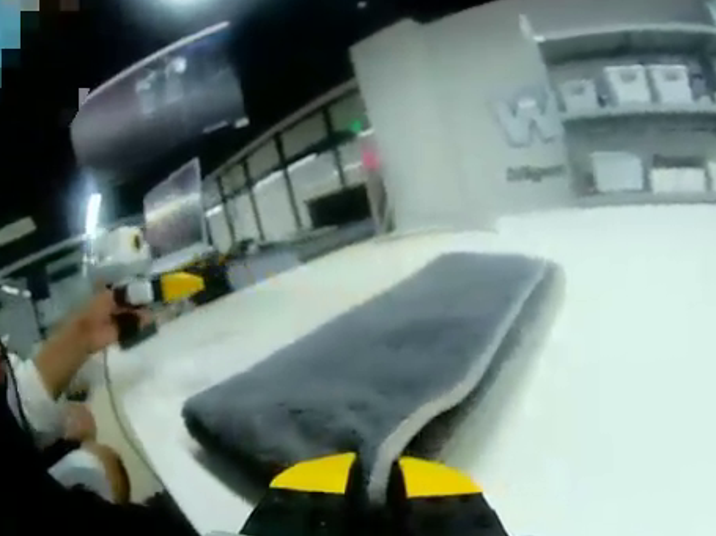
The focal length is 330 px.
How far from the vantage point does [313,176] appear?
4.409 meters

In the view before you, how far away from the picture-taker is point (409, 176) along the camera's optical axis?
113.67 inches

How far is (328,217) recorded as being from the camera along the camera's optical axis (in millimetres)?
3911

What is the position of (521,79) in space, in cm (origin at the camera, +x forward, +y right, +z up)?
(222.9, 133.6, 162.4)

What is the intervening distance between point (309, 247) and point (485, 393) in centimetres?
243.1

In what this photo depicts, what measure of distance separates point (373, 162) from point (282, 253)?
1191mm

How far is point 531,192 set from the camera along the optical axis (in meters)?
2.479

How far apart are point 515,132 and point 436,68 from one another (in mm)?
948

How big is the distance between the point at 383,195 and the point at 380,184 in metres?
0.107

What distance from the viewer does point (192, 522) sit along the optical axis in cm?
11.6

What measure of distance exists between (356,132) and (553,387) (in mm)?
4042

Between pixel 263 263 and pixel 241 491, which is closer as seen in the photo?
pixel 241 491

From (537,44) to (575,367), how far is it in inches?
93.27

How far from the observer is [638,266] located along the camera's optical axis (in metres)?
0.306

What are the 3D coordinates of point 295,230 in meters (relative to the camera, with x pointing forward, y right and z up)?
(4.873, -0.927, 0.568)

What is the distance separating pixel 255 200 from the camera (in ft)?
17.248

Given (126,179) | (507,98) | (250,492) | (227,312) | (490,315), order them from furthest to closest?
(507,98) > (126,179) > (227,312) > (490,315) > (250,492)

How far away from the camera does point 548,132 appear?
2240 millimetres

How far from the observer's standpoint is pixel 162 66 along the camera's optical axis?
0.710 metres

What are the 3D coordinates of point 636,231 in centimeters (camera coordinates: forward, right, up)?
(47.3, 52.9, 8.8)

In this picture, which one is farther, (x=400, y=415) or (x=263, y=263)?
(x=263, y=263)

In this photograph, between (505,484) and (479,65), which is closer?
(505,484)

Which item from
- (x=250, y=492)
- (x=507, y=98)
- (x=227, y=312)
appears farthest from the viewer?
(x=507, y=98)
